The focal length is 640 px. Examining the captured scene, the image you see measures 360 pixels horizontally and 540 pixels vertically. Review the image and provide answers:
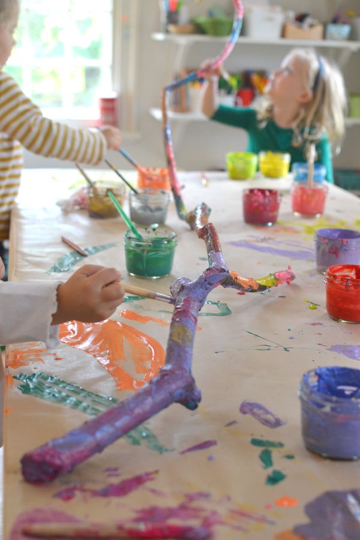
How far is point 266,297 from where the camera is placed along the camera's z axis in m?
1.18

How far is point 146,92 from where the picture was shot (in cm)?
375

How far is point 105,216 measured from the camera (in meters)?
1.68

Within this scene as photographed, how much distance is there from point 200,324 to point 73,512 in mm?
481

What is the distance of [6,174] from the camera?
1.82 meters

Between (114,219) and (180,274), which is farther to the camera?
(114,219)

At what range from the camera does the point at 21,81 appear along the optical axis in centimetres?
360

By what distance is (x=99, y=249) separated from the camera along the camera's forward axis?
1.42 m

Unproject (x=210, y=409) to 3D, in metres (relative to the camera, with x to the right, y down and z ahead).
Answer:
(0.04, 0.17, 0.78)

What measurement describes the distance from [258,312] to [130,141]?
2874 mm

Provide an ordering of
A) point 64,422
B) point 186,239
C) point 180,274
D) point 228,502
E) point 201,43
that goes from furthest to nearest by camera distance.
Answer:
point 201,43 > point 186,239 > point 180,274 > point 64,422 > point 228,502

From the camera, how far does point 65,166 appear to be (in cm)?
371

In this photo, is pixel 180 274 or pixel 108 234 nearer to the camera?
pixel 180 274

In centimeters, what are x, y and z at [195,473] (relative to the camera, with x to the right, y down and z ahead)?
(2, 21, 66)

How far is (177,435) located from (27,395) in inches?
8.0

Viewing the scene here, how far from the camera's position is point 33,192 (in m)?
1.95

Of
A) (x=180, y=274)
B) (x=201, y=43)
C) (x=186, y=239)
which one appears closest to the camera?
(x=180, y=274)

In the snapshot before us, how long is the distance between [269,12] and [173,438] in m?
3.16

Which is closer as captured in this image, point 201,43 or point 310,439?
point 310,439

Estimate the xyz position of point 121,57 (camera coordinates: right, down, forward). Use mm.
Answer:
(-333, -1209, 3656)

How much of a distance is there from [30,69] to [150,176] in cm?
195

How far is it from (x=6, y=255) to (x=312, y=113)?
1.35 metres

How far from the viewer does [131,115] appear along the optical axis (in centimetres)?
378
